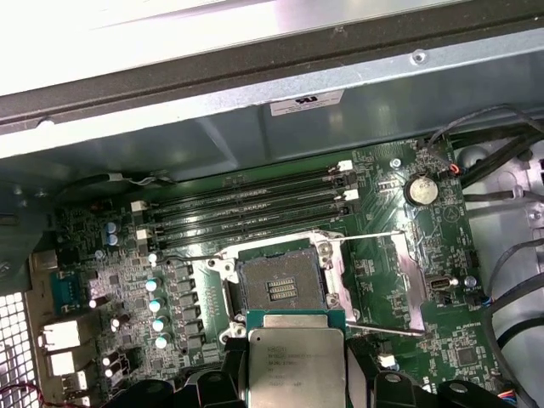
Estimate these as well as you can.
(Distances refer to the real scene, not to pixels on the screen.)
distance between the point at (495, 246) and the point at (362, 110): 17.4 cm
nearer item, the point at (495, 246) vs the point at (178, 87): the point at (178, 87)
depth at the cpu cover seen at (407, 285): 24.2 cm
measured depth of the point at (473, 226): 25.6 cm
